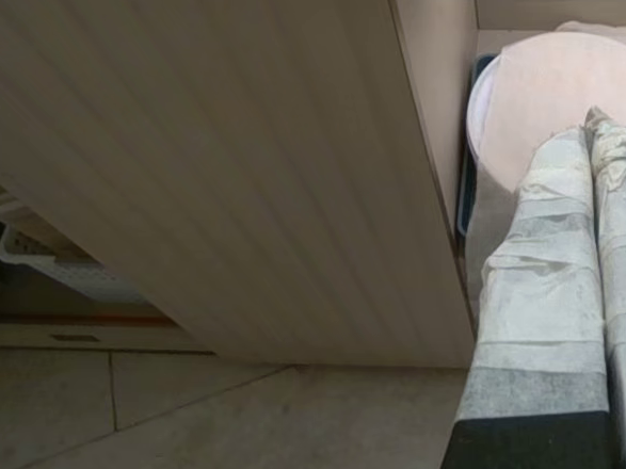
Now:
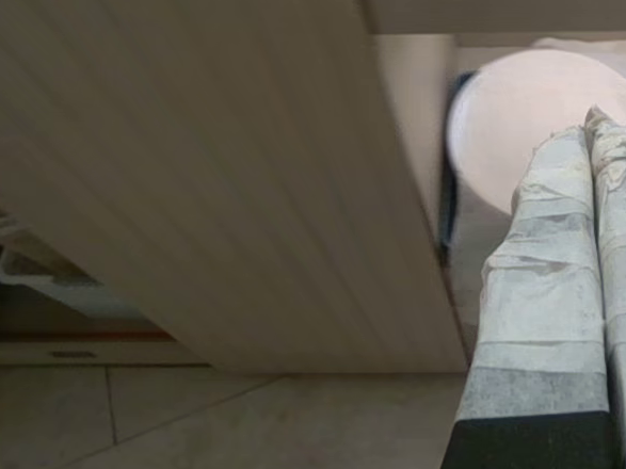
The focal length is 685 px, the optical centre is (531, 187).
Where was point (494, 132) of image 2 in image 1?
[514, 117]
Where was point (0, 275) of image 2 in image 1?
[2, 254]
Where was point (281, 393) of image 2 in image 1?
[286, 384]
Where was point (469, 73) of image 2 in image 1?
[490, 55]
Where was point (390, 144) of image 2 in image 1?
[407, 120]
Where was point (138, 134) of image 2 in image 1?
[137, 103]
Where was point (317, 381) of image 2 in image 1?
[323, 372]
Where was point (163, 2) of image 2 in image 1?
out of view
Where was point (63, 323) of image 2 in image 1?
[66, 306]
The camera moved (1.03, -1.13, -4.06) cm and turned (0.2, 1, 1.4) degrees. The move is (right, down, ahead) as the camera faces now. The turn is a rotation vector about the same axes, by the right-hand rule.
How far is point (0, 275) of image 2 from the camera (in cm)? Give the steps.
In image 1: (2, 254)
Lens distortion: small
Without the rotation = (2, 254) rotated by (-0.2, -1, -1.4) degrees = (-16, 271)
Disparity in x = -16 − 0 = -16 px
Pixels from centre = -16 − 531 = -547 px
Depth = (focal length × move right − pixels from centre × move ahead) / disparity = (685 × 1.03 − (-547) × (-4.06)) / (-16) = (705.55 − 2220.82) / (-16) = -1515.27 / (-16) = 94.7 cm
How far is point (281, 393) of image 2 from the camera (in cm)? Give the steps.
In image 1: (286, 384)
Lens distortion: small
Without the rotation = (286, 384) rotated by (-0.2, -1, -1.4) degrees = (277, 394)
Disparity in x = 277 − 281 = -4 px, too small to triangulate
Estimated depth ≈ 113.5 cm
